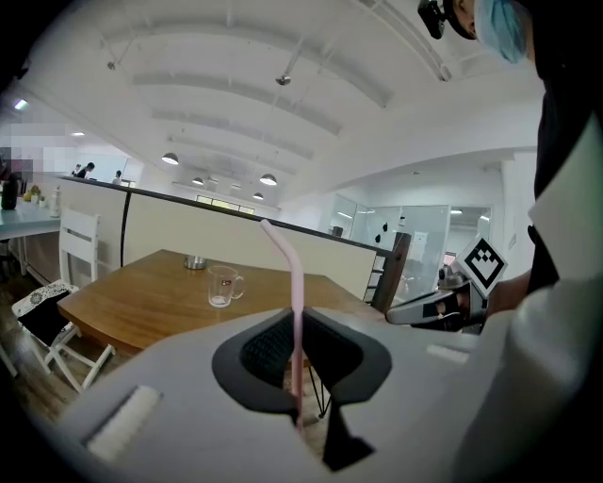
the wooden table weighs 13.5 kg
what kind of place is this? an indoor office or cafe-like space
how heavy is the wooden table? 13.5 kg
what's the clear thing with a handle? a glass mug
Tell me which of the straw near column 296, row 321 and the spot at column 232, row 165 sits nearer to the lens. That would be the straw near column 296, row 321.
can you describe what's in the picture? a gripper holds a pink bendy straw near a wooden table with a glass mug and a small metal dish on it, while a person in a blue face mask stands at the right in a bright white room.
